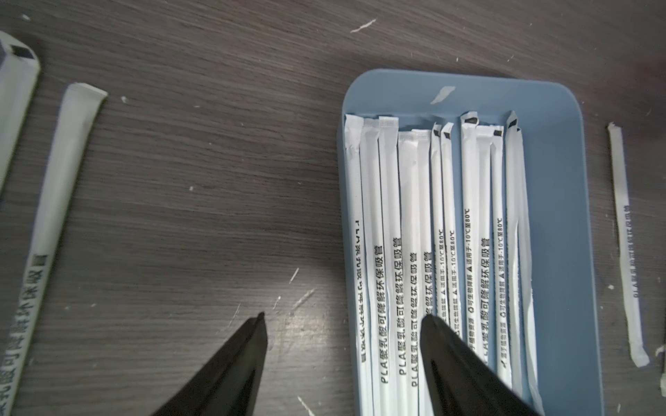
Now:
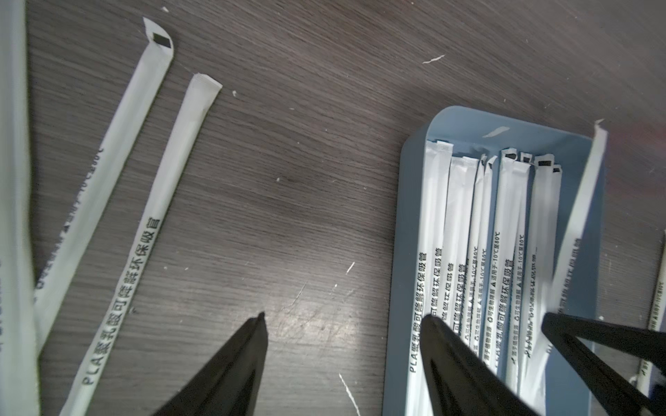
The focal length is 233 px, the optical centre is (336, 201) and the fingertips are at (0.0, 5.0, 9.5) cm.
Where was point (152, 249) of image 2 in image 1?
[46, 289]
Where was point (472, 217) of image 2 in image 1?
[433, 196]
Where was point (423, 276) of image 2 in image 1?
[381, 272]
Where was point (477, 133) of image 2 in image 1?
[421, 100]
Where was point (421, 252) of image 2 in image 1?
[376, 246]
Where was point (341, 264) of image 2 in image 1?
[282, 273]
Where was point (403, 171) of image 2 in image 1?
[340, 157]
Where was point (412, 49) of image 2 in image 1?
[335, 18]
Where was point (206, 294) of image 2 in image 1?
[122, 330]
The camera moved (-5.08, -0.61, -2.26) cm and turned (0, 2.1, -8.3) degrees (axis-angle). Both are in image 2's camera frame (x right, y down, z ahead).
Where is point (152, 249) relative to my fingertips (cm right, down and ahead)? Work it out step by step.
In image 1: (46, 289)
Lens distortion: small
With the camera's turn undone = (46, 289) rotated by (0, -2.1, 8.3) degrees = (13, 248)
Shift in x = 13 - 152 = -139 px
Pixels from centre = 13 - 336 = -323 px
Depth = (focal length * move right - pixels from centre * move ahead) / shift = (233 * (-5.08) - (-323) * (-2.26)) / (-139) = (-1183.64 - 729.98) / (-139) = -1913.62 / (-139) = 13.8 cm
Right of the camera: about -11.0 cm
Down from the camera: about 2.6 cm
Offset = (right, down, depth) - fingertips = (-11.0, 2.6, 13.8) - (0.0, 5.0, 9.5) = (-11.0, -2.4, 4.3) cm
Between the fingers? no
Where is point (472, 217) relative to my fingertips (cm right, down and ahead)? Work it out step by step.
In image 1: (433, 196)
Lens distortion: small
With the camera's turn undone = (433, 196) rotated by (0, -2.1, 8.3) degrees = (423, 209)
Shift in x = 423 - 472 = -49 px
Pixels from centre = 423 - 336 = 87 px
Depth = (focal length * move right - pixels from centre * move ahead) / shift = (233 * (-5.08) - 87 * (-2.26)) / (-49) = (-1183.64 - (-196.62)) / (-49) = -987.02 / (-49) = 20.1 cm
Right of the camera: about 11.7 cm
Down from the camera: about 1.2 cm
Offset = (right, down, depth) - fingertips = (11.7, 1.2, 20.1) - (0.0, 5.0, 9.5) = (11.7, -3.8, 10.6) cm
Between the fingers? no
